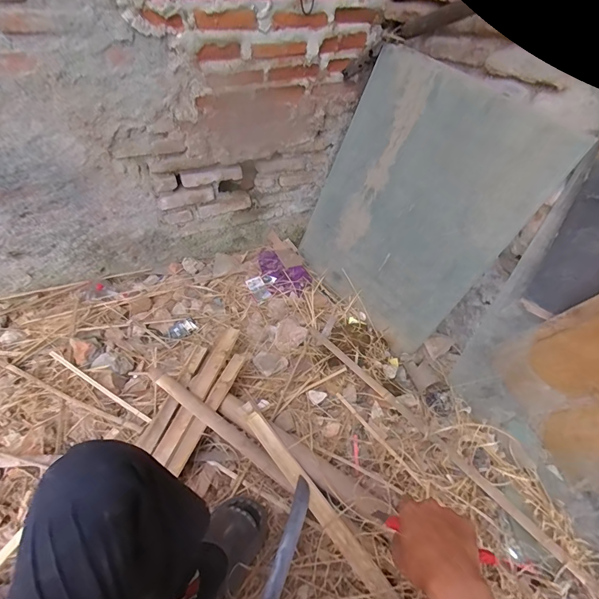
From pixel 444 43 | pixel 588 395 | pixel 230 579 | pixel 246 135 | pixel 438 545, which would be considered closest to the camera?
pixel 438 545

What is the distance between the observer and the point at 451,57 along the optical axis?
0.985m

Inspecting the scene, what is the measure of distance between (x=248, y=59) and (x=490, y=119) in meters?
0.703

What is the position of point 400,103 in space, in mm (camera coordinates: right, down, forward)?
(293, -569, 1019)

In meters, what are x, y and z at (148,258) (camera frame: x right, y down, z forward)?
(-0.580, -0.158, 1.345)

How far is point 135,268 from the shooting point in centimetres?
134.7

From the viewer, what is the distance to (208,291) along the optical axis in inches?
52.17

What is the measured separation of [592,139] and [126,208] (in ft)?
4.165

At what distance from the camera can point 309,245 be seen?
4.766 feet

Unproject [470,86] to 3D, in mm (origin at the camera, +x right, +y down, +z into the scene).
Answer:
(428, -531, 874)

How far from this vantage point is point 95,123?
3.305 ft

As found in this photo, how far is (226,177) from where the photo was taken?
1.293m

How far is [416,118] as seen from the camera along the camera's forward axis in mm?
993

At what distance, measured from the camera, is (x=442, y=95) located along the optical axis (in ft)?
3.053

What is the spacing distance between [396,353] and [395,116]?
0.728 meters

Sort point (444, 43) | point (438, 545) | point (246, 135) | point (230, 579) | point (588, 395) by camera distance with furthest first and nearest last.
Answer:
point (246, 135) → point (444, 43) → point (588, 395) → point (230, 579) → point (438, 545)

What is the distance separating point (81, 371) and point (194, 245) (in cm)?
61.0

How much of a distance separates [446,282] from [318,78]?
0.793 m

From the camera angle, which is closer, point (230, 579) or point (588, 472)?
point (230, 579)

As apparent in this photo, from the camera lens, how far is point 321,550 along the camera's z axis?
30.31 inches

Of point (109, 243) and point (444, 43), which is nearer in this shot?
point (444, 43)

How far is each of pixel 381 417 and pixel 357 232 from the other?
612mm

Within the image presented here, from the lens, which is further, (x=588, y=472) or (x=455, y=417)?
(x=455, y=417)
